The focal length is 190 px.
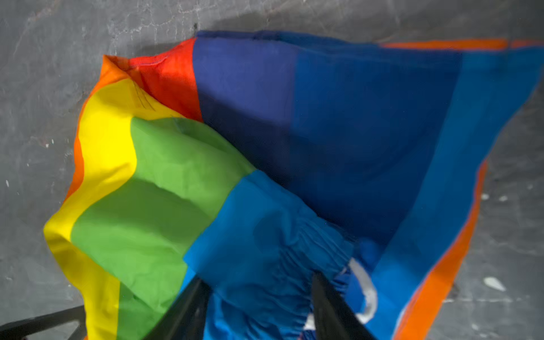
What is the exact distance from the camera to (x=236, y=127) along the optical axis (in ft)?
0.465

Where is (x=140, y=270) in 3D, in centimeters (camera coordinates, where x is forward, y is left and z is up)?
(10.2, 6.5, -5.1)

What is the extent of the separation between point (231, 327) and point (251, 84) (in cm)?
13.0

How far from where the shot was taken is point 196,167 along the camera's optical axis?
0.340 ft

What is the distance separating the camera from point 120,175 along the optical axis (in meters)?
0.124

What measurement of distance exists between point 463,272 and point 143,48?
0.970 ft

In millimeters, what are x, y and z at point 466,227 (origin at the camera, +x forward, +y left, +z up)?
(105, -113, -30)

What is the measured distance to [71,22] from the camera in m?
0.219

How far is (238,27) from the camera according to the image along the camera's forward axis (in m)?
0.150

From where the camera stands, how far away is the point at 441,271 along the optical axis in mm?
108

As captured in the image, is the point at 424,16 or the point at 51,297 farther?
the point at 51,297

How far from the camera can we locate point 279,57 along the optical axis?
0.125 metres

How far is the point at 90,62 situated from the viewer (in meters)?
0.212

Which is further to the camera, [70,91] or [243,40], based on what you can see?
[70,91]

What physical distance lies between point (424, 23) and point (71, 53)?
1.116 ft

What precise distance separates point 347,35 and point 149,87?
159 millimetres

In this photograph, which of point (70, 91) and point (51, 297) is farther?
point (51, 297)
